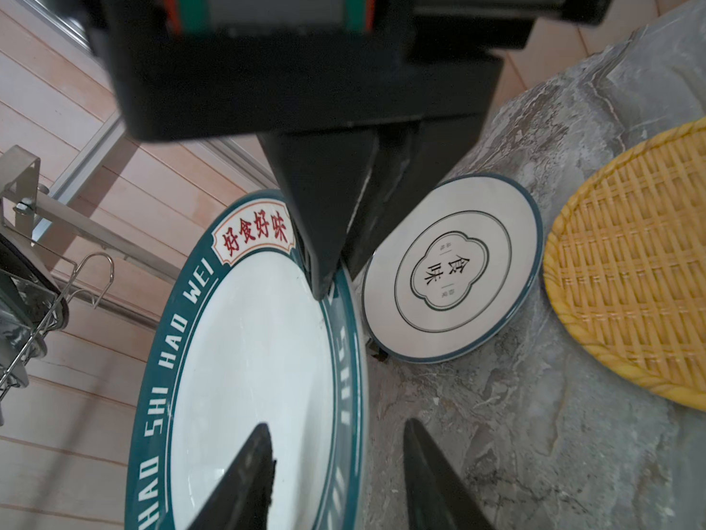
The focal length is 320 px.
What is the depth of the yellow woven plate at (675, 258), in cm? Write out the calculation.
True size ≈ 17.0 cm
Edge pixels: (673, 129), (673, 400)
Size in the image = 400 - 129 = 271 px
Distance from the camera = focal length * true size / size in the image = 320 * 17.0 / 271 = 20.1 cm
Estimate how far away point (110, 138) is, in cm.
56.2
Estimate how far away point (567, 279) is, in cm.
22.9
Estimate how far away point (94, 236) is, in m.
0.256
